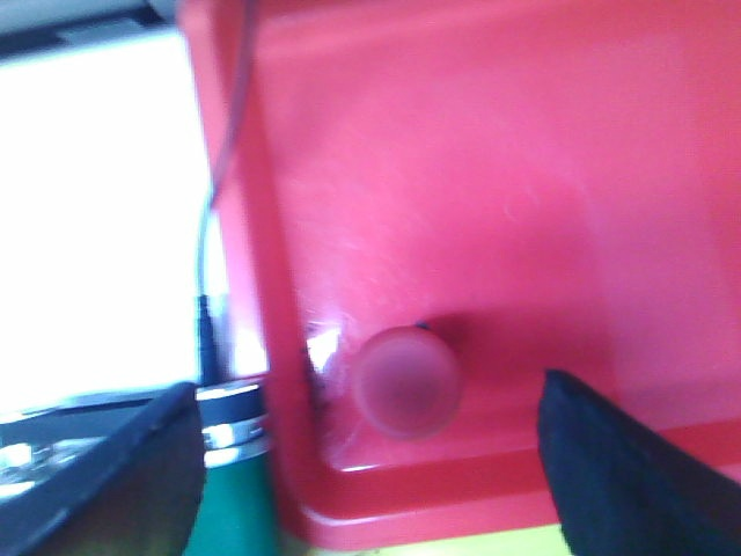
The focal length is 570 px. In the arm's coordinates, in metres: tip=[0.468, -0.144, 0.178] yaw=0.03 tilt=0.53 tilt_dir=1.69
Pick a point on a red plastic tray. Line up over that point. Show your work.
Red plastic tray: at (507, 174)
Where the gripper would land: (391, 398)
Offset right in the image ≈ 0.054 m
Offset up in the image ≈ 0.095 m
Image right, in the arm's axes = (cos(yaw), sin(yaw)) = (cos(0.03), sin(0.03)) = (1.000, 0.030)
Image up, in the arm's axes = (-sin(yaw), cos(yaw)) = (-0.030, 1.000)
Move = offset right × image right + offset up × image up = 0.054 × (1.000, 0.030) + 0.095 × (-0.030, 1.000) = (0.051, 0.097) m
Goal = tip + move = (0.468, -0.144) + (0.051, 0.097) = (0.519, -0.047) m
Length of the move = √(0.051² + 0.097²) = 0.110 m
Lined up to begin with (within 0.02 m)? 0.110 ≥ 0.02, so no
